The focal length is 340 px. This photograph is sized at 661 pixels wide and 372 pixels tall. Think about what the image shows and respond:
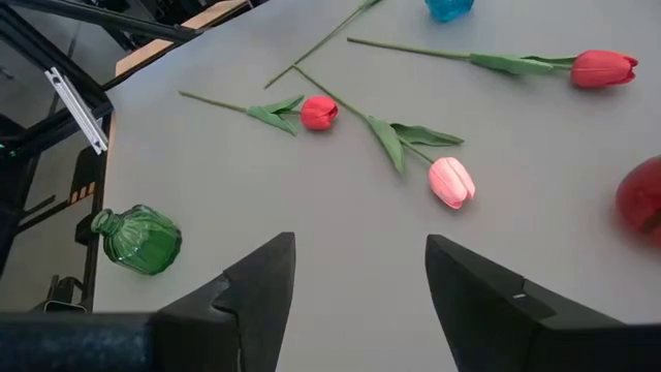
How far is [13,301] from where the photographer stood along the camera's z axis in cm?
43.6

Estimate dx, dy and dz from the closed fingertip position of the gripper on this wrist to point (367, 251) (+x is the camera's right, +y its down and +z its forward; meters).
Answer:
(0.021, 0.039, 0.194)

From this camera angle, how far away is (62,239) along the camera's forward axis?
1.539 ft

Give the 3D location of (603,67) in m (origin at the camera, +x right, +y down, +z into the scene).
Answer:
(0.242, -0.107, 0.293)

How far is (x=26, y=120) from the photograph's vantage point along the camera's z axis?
105.38 inches

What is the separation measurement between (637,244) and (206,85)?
570 mm

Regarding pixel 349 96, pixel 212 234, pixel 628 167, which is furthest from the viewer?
pixel 349 96

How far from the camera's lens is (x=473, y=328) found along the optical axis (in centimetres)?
7.7

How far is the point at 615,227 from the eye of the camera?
24.5 centimetres

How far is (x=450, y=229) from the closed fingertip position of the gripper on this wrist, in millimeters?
201

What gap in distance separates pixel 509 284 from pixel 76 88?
72.3 cm

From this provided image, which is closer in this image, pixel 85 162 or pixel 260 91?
pixel 260 91

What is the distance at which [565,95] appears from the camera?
319mm

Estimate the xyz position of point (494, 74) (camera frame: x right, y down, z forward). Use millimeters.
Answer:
(177, -124, 362)

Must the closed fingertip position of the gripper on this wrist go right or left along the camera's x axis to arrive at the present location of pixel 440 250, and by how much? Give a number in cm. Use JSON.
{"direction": "right", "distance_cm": 2.0}

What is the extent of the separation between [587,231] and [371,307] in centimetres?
17.6

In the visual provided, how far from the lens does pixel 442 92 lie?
37.3cm

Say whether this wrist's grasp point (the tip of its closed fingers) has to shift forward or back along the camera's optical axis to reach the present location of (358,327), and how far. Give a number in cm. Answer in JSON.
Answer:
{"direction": "forward", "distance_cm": 16.1}

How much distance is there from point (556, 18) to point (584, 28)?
0.113 ft

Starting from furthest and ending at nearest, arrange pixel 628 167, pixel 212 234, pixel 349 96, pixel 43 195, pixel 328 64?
pixel 43 195, pixel 328 64, pixel 349 96, pixel 212 234, pixel 628 167

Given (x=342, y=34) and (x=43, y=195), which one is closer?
(x=342, y=34)

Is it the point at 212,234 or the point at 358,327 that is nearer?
the point at 358,327

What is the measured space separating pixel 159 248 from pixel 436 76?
36.8 cm

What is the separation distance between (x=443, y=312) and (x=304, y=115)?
33.4 cm

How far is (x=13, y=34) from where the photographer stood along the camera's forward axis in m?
0.490

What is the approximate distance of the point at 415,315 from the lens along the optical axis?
0.261 m

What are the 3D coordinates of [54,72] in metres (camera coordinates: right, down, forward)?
(-0.451, -0.187, 0.535)
